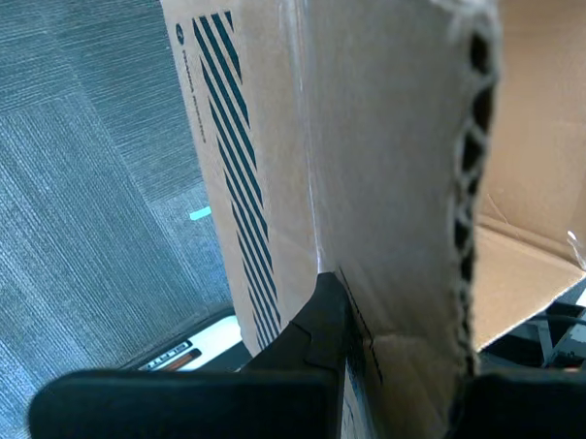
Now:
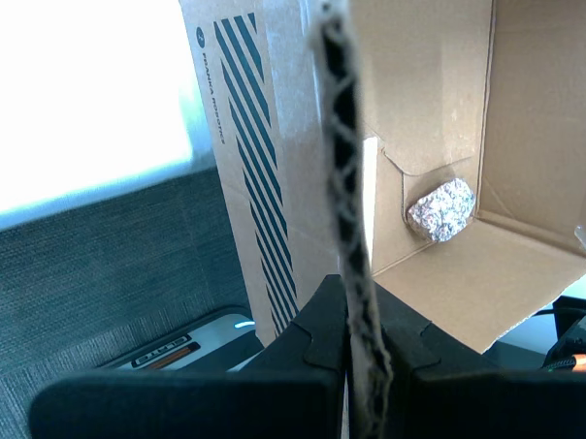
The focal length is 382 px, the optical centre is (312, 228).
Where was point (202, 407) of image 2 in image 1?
on the gripper
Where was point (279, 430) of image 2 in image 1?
on the gripper
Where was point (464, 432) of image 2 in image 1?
on the gripper
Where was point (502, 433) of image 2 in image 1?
on the gripper
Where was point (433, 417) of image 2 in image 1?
on the gripper
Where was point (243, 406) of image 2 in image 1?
on the gripper
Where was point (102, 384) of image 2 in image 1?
on the gripper
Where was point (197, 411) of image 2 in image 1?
on the gripper
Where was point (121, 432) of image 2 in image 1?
on the gripper
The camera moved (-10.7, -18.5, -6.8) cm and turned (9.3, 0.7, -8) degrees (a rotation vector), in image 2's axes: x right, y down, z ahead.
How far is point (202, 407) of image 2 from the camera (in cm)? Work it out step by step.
Same point in image 1: it moves with the camera, so can't triangulate
Depth by eye ~ 3.4 cm
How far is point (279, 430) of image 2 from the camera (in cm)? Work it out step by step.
Same point in image 1: it moves with the camera, so can't triangulate
Depth by eye ~ 3.5 cm
